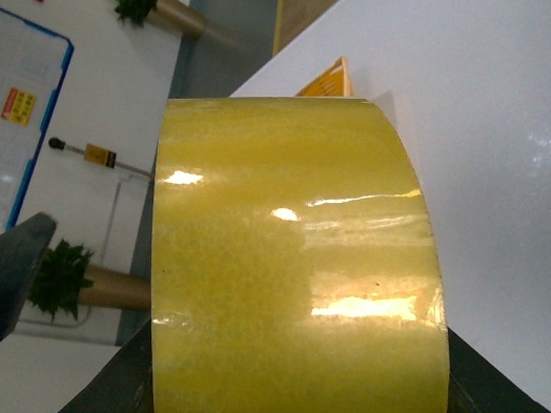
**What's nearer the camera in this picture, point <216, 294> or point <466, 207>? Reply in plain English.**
Point <216, 294> and point <466, 207> differ in depth, and the closer of them is point <216, 294>.

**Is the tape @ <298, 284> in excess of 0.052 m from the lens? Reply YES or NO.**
YES

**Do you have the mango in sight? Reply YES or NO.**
NO

